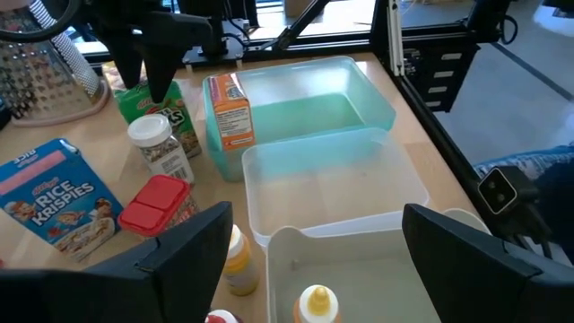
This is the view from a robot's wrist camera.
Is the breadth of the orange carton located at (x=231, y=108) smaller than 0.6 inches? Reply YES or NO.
NO
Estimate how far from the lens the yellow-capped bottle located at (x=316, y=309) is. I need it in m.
I'd say 0.198 metres.
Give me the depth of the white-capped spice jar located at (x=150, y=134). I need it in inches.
Approximately 12.7 inches.
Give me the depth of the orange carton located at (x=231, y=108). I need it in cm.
Its depth is about 32.7 centimetres.
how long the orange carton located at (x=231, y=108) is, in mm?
I'd guess 92 millimetres.
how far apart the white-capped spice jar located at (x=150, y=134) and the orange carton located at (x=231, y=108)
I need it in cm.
They're about 9.6 centimetres apart.
